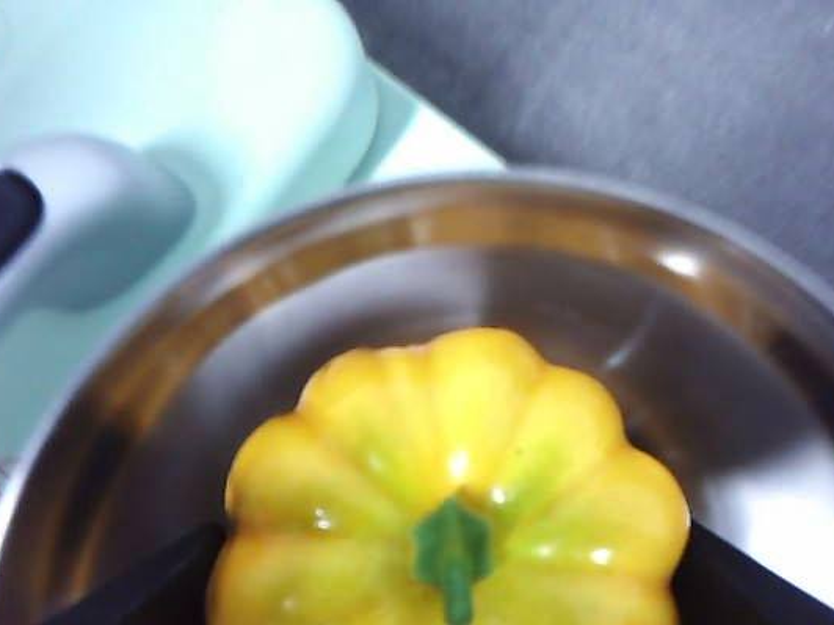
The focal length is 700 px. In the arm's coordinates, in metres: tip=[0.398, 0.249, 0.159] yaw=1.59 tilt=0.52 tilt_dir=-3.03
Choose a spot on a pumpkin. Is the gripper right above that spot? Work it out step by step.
Pumpkin: at (455, 541)
Where the gripper would land: (449, 543)
Offset right in the picture ≈ 0.002 m
Offset up in the picture ≈ 0.003 m
Picture right, in the arm's axes = (cos(yaw), sin(yaw)) = (cos(1.59), sin(1.59)) = (-0.019, 1.000)
Picture up, in the arm's axes = (-sin(yaw), cos(yaw)) = (-1.000, -0.019)
Move = offset right × picture right + offset up × picture up = 0.002 × (-0.019, 1.000) + 0.003 × (-1.000, -0.019) = (-0.003, 0.002) m
Goal = tip + move = (0.398, 0.249) + (-0.003, 0.002) = (0.395, 0.251) m
Distance to move = √((-0.003)² + 0.002²) = 0.004 m
Lined up (within 0.02 m)? 0.004 < 0.02, so yes
